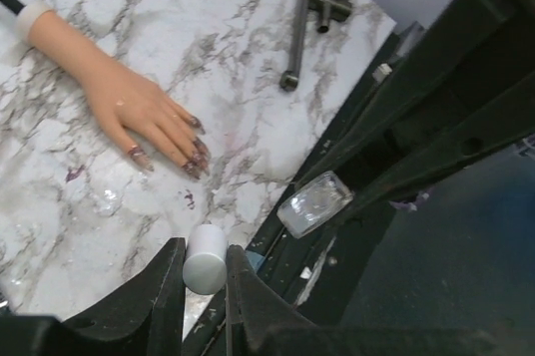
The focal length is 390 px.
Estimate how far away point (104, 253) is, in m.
0.422
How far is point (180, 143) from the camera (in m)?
0.463
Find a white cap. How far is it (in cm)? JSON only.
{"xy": [205, 267], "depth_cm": 12.8}
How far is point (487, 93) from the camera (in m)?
0.181
